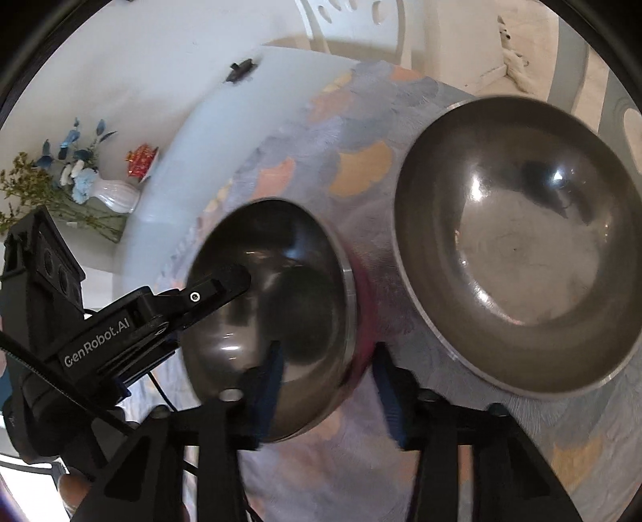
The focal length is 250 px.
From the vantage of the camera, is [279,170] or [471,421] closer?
[471,421]

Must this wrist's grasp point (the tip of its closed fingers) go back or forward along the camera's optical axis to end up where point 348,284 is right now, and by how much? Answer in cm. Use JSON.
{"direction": "back", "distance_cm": 4.3}

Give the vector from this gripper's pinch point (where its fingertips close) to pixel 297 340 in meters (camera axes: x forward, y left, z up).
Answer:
(0.018, 0.017, 0.003)

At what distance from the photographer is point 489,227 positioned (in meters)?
0.115

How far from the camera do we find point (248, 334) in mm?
150

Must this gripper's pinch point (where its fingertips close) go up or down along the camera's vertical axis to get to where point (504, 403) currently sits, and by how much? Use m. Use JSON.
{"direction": "down", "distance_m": 0.027}

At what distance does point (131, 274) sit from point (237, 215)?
0.475m

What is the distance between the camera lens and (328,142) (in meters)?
0.192

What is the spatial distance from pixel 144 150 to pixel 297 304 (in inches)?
26.04

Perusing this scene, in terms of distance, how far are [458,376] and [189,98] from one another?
79.0 cm

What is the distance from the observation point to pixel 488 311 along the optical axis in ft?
0.358

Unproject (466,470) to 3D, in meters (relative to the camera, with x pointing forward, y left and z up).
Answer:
(0.094, -0.082, -0.106)

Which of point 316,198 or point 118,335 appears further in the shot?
point 316,198

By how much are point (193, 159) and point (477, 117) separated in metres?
0.439

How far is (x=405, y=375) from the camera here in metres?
0.087

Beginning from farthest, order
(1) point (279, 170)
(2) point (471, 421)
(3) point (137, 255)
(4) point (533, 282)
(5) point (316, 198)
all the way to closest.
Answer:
(3) point (137, 255), (1) point (279, 170), (5) point (316, 198), (4) point (533, 282), (2) point (471, 421)

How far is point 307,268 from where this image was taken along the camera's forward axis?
0.474 feet

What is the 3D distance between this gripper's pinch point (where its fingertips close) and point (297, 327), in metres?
0.027

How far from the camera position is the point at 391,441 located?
0.121m

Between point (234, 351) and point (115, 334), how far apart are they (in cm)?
8.6

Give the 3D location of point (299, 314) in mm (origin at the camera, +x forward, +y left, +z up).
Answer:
(148, 15, -18)

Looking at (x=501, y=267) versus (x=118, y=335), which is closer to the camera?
(x=118, y=335)

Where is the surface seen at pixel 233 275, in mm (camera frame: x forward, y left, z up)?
(135, 51, 6)

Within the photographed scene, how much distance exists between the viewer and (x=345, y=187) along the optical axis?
172mm

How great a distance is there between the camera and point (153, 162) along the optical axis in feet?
1.590

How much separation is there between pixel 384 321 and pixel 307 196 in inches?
4.57

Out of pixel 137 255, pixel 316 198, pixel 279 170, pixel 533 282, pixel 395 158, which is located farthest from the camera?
pixel 137 255
